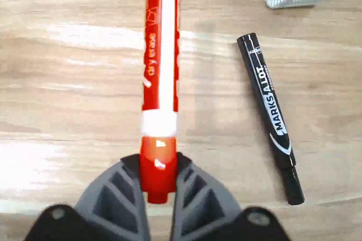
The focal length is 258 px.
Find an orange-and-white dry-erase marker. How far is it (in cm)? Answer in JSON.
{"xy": [161, 51], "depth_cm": 11.5}
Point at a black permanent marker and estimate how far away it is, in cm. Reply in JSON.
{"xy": [268, 116], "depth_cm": 23.0}
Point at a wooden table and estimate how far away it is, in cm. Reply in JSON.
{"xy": [55, 11], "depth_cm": 24.0}
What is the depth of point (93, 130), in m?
0.23
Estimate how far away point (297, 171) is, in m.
0.24
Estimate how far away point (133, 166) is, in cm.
10.4
